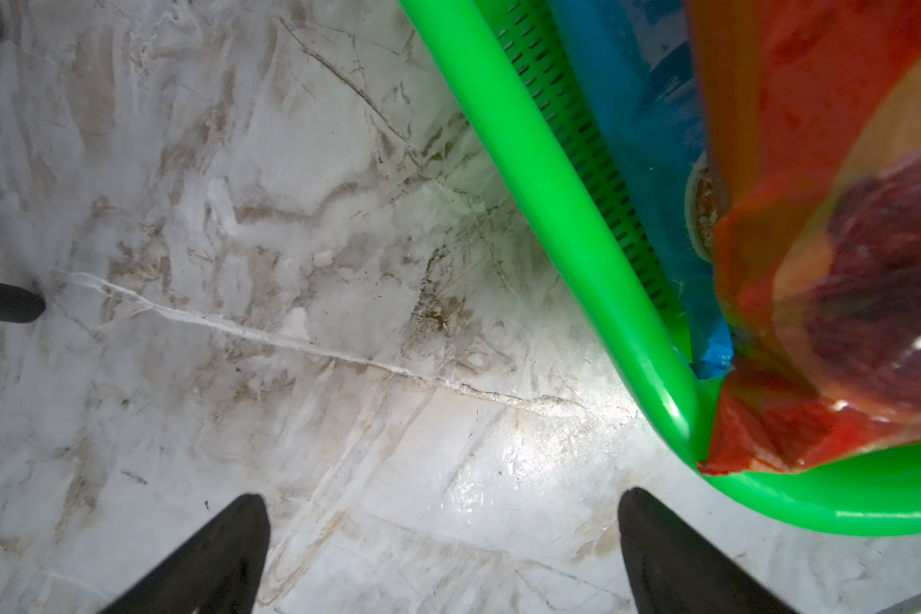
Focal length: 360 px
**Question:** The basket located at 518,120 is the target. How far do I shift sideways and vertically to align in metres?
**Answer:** Right 0.019 meters / up 0.085 meters.

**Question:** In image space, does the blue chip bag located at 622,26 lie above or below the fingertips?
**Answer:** Above.

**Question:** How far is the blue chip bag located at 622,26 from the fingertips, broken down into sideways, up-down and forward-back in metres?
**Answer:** Right 0.059 meters / up 0.110 meters / forward 0.082 meters.

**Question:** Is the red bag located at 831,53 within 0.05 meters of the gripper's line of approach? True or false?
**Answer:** False.

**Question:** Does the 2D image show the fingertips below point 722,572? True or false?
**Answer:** False.

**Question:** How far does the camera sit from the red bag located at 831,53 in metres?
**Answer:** 0.064 meters.

